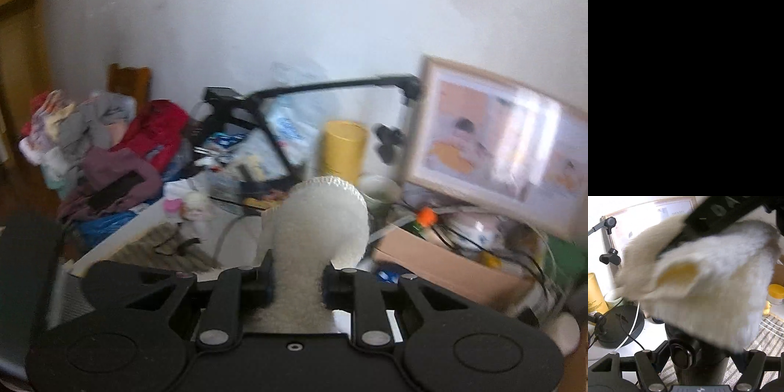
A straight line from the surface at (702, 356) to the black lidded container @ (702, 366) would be 1.3 cm long.
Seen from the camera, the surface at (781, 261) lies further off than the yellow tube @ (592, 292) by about 11.1 cm.
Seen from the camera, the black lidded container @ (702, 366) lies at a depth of 10.5 cm.
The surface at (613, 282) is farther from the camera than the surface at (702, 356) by 41.3 cm.
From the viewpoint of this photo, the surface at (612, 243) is 43.0 cm away.
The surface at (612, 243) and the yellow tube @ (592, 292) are 17.0 cm apart.
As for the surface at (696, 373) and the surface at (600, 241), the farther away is the surface at (600, 241).
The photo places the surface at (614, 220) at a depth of 30.2 cm.
